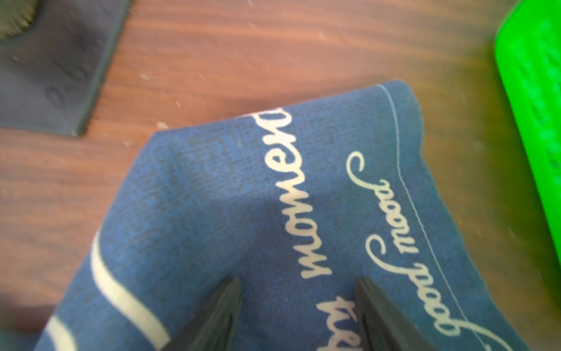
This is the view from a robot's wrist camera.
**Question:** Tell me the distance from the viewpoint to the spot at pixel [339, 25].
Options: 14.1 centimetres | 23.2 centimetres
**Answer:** 14.1 centimetres

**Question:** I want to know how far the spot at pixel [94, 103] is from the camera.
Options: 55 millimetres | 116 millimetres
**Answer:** 116 millimetres

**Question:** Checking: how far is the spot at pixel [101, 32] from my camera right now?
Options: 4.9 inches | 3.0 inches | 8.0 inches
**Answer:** 4.9 inches

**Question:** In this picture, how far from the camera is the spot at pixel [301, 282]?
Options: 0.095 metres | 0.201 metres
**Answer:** 0.095 metres

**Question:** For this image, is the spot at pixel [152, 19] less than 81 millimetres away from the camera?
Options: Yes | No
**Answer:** No

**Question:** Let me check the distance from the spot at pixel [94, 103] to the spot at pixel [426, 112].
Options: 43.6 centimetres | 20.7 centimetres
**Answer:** 20.7 centimetres

